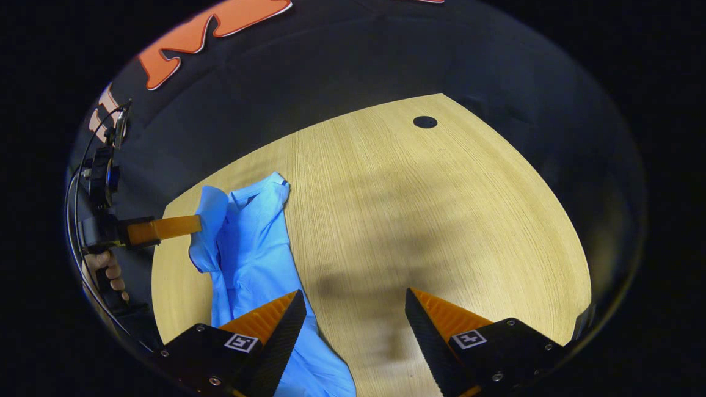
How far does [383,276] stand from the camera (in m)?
0.22

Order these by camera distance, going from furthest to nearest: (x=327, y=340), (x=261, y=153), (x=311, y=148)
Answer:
(x=261, y=153) > (x=311, y=148) > (x=327, y=340)

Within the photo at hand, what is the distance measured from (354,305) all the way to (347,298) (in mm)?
13

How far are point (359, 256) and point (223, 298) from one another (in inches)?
9.37

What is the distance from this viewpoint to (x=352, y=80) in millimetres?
370

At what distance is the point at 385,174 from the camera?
31.6 centimetres

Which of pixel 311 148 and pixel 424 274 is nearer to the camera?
pixel 424 274

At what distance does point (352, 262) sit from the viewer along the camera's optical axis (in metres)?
0.24

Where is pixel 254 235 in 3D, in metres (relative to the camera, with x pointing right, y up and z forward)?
(-0.174, -0.072, 0.310)

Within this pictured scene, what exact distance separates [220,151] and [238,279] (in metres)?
0.41

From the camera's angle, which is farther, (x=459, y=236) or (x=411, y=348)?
(x=459, y=236)

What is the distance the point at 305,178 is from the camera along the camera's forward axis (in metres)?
0.37

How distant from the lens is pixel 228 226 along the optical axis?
33.7cm

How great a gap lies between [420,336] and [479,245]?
0.533 feet

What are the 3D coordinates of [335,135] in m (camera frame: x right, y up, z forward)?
(-0.040, 0.167, 0.434)

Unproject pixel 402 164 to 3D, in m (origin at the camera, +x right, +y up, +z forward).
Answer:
(0.083, 0.066, 0.320)

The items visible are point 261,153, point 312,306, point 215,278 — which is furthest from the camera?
point 261,153

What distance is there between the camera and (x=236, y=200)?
0.39m

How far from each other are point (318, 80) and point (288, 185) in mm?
267

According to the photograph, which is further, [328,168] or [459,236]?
[328,168]

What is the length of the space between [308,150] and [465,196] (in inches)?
13.25

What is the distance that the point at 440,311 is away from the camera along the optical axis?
0.311 ft

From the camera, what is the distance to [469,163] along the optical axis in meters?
0.28
